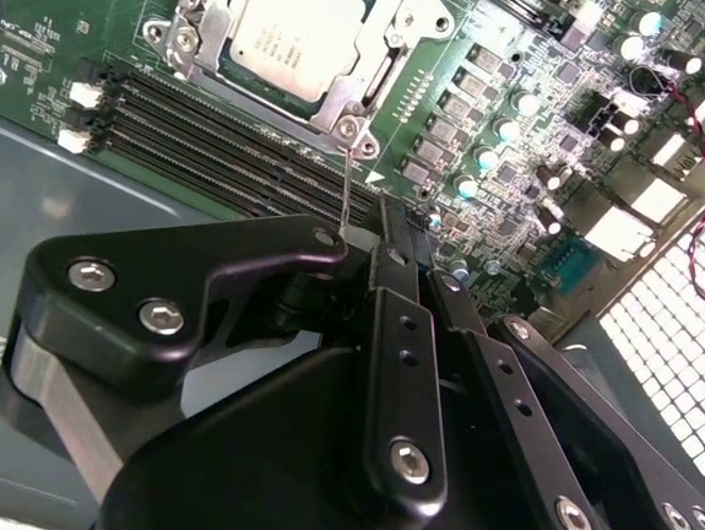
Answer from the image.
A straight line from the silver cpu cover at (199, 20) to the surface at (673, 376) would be 0.211 meters long.
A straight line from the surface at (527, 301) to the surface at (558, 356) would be 0.118 meters long.
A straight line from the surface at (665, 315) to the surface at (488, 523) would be 0.145 meters long.
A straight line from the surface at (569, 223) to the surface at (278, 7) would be 0.155 meters long.
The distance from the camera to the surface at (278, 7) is 0.171 meters.
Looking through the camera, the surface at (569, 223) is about 0.221 meters away.
